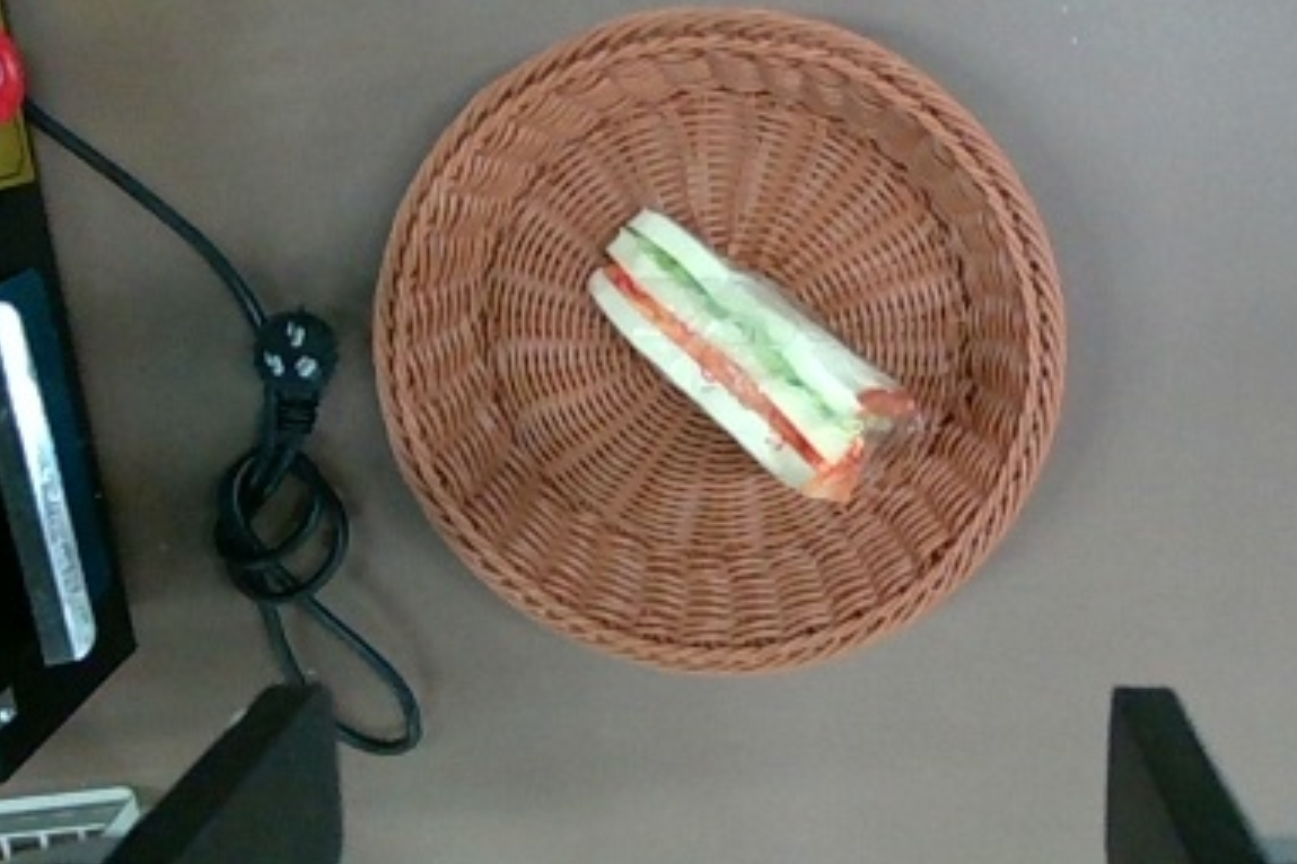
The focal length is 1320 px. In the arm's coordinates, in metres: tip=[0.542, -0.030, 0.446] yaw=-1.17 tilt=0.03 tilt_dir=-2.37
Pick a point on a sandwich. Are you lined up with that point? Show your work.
Sandwich: at (712, 326)
Going straight down, the gripper lands at: (787, 214)
Offset right in the image: about -0.029 m
Offset up in the image: about -0.035 m
Image right, in the arm's axes = (cos(yaw), sin(yaw)) = (cos(-1.17), sin(-1.17)) = (0.390, -0.921)
Image up, in the arm's axes = (-sin(yaw), cos(yaw)) = (0.921, 0.390)
Move = offset right * image right + offset up * image up = -0.029 * (0.390, -0.921) + (-0.035) * (0.921, 0.390) = (-0.044, 0.013) m
Goal = tip + move = (0.542, -0.030) + (-0.044, 0.013) = (0.498, -0.017) m
Length of the move = sqrt((-0.044)^2 + 0.013^2) = 0.046 m
Lined up (within 0.02 m)? 0.046 >= 0.02, so no
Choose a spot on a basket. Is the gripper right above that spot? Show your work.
Basket: at (780, 133)
Going straight down, the gripper lands at: (787, 214)
Offset right in the image: about -0.002 m
Offset up in the image: about 0.036 m
Image right, in the arm's axes = (cos(yaw), sin(yaw)) = (cos(-1.17), sin(-1.17)) = (0.390, -0.921)
Image up, in the arm's axes = (-sin(yaw), cos(yaw)) = (0.921, 0.390)
Move = offset right * image right + offset up * image up = -0.002 * (0.390, -0.921) + 0.036 * (0.921, 0.390) = (0.032, 0.016) m
Goal = tip + move = (0.542, -0.030) + (0.032, 0.016) = (0.574, -0.014) m
Length of the move = sqrt(0.032^2 + 0.016^2) = 0.036 m
Lined up (within 0.02 m)? 0.036 >= 0.02, so no
